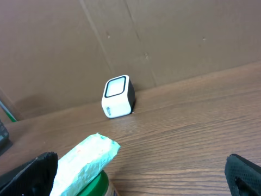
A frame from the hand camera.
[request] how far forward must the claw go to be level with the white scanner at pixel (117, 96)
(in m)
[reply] 0.411 m
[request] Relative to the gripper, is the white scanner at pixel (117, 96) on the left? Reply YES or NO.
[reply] YES
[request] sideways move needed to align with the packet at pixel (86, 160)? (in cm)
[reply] 7.3 cm to the left
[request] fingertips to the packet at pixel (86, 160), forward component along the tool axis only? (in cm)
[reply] 10.4 cm
